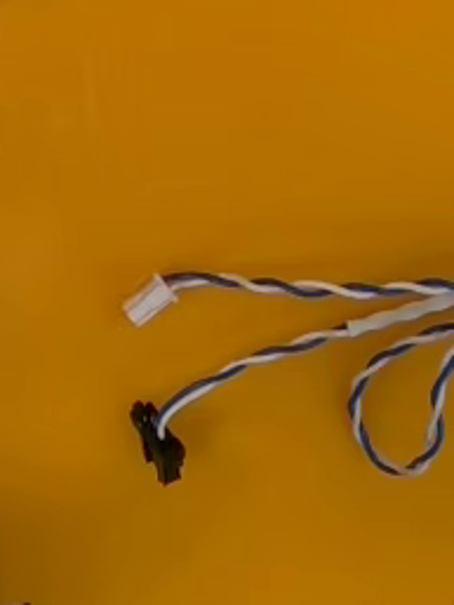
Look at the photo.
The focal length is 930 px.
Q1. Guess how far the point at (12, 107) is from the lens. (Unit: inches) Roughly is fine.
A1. roughly 6 inches

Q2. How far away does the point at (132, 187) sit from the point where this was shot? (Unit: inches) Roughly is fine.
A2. roughly 6 inches

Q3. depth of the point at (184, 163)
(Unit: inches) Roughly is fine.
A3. roughly 6 inches

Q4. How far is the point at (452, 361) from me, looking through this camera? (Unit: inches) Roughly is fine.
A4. roughly 6 inches

